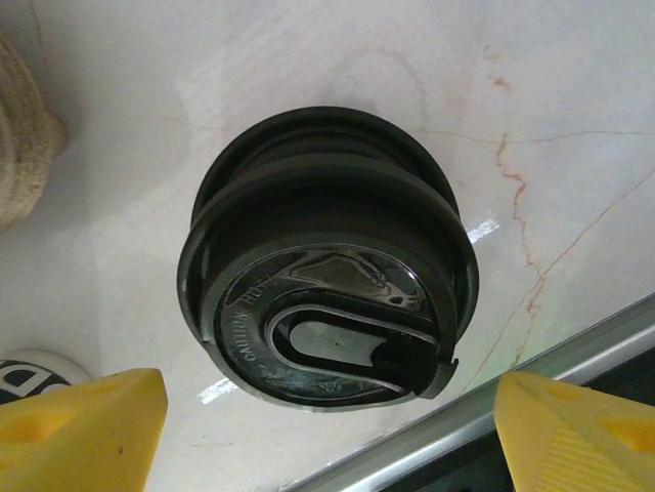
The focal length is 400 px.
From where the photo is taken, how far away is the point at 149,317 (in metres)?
0.18

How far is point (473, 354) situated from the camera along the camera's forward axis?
0.18 metres

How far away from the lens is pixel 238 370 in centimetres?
11.3

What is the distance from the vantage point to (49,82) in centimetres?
15.2

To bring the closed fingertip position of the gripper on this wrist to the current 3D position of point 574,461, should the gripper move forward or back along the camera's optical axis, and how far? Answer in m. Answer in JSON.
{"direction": "back", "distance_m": 0.028}

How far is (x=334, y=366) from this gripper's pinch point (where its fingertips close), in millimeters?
15

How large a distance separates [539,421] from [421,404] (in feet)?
0.39

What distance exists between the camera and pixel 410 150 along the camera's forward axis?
0.398 feet

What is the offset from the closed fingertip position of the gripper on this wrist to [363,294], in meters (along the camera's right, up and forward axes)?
(0.008, 0.022, 0.004)

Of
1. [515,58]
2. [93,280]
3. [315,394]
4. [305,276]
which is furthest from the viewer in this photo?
[93,280]

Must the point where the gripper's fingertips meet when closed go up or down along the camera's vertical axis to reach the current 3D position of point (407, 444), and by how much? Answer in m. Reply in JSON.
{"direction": "down", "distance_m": 0.062}

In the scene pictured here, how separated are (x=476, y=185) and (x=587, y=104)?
0.162ft

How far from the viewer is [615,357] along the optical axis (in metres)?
0.18

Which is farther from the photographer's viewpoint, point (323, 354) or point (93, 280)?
point (93, 280)

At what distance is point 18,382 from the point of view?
7.07 inches

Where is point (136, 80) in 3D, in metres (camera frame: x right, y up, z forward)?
(-0.071, 0.062, 0.150)

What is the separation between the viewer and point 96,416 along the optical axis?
69mm

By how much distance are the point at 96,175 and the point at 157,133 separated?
0.102 ft

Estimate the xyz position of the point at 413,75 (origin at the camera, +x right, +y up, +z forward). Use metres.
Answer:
(0.033, 0.063, 0.148)

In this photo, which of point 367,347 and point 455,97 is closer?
point 367,347

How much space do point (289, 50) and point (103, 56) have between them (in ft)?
0.23

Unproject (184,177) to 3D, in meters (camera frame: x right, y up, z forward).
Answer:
(-0.056, 0.027, 0.160)

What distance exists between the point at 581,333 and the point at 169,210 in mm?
189

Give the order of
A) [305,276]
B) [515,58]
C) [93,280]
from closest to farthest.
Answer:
[305,276] → [515,58] → [93,280]

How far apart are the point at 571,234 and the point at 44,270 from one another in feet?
0.73

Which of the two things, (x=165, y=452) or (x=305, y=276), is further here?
(x=165, y=452)

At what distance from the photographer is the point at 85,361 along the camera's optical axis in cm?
18.5
